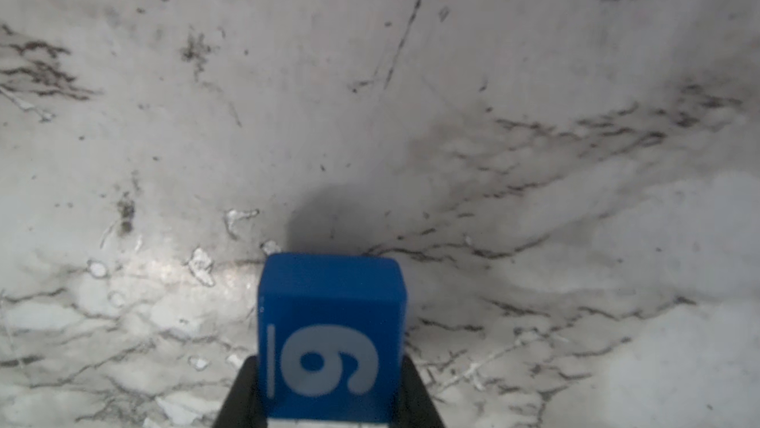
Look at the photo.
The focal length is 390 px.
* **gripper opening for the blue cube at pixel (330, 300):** 3 cm
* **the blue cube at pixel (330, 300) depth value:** 8 cm
